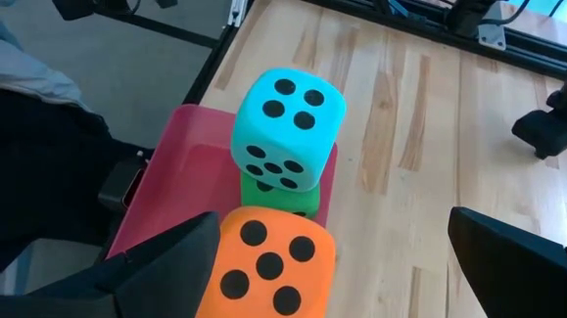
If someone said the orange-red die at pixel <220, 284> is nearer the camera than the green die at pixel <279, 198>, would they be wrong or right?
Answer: Right
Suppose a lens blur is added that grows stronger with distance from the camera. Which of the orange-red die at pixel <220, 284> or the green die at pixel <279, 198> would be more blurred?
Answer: The green die
